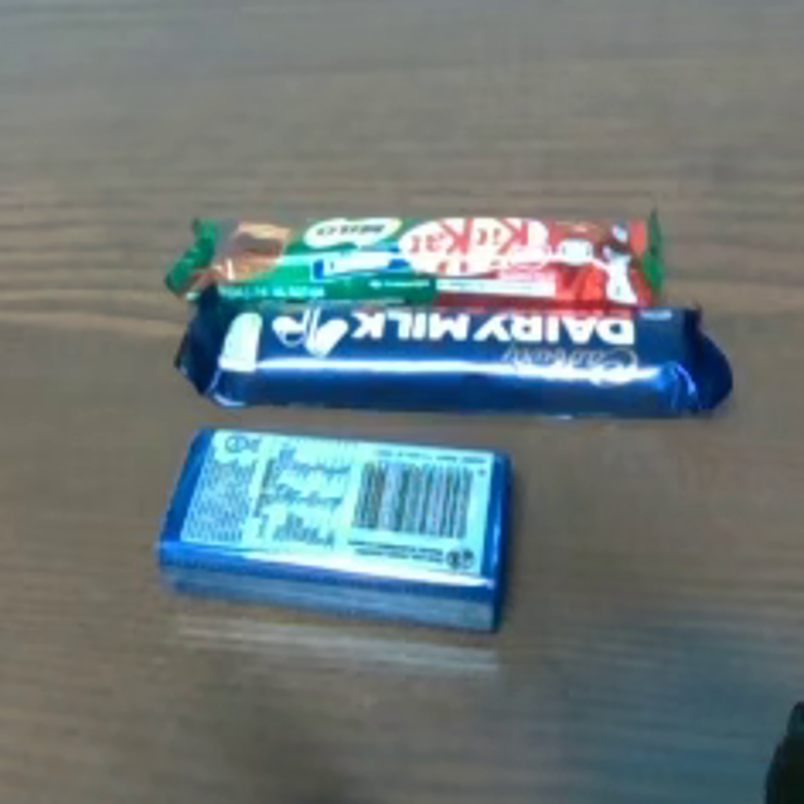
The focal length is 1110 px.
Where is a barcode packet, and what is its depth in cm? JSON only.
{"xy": [321, 522], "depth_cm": 25.0}
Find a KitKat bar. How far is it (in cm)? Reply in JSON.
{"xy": [451, 264], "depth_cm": 31.0}
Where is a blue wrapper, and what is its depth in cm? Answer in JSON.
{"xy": [366, 356], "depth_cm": 29.4}
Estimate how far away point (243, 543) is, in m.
0.25
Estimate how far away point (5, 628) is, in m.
0.27
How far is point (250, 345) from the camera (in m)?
0.30
